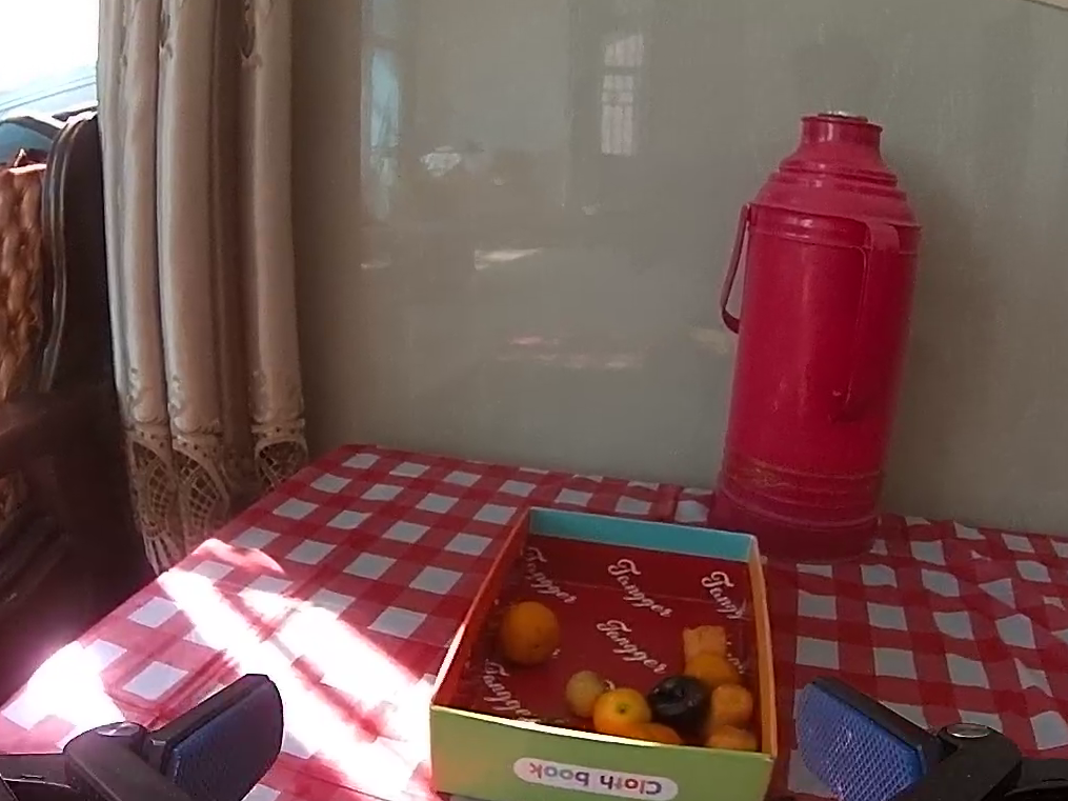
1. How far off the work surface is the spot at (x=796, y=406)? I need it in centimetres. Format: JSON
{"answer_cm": 12.4}
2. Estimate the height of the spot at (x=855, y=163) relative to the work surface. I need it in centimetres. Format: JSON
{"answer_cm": 31.8}
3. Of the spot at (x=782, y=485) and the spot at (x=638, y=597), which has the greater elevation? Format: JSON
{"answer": "spot at (x=782, y=485)"}
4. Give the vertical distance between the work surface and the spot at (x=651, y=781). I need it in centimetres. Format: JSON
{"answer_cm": 3.4}
